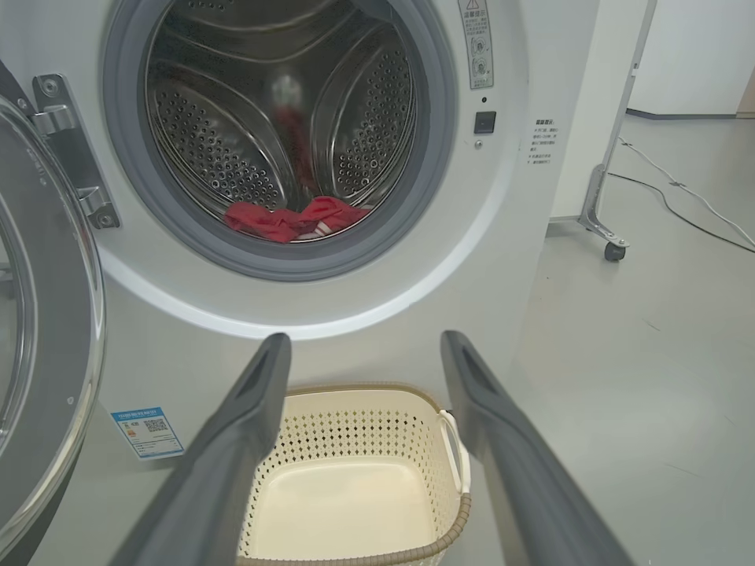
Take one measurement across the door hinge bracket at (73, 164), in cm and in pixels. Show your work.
Actual size: about 13.0 cm
Edge pixels: (39, 75), (97, 227)
Size in pixels = sqrt((97 - 39)^2 + (227 - 75)^2) = 163 px
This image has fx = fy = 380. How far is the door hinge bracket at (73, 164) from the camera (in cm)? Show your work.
Distance from the camera = focal length * actual size / size in pixels = 380 * 13.0 / 163 = 30.3 cm
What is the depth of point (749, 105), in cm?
222.6
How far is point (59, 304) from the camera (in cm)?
23.8
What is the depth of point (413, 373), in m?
0.52
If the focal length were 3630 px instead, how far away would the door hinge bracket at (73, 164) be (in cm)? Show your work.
Distance from the camera = focal length * actual size / size in pixels = 3630 * 13.0 / 163 = 289.5 cm
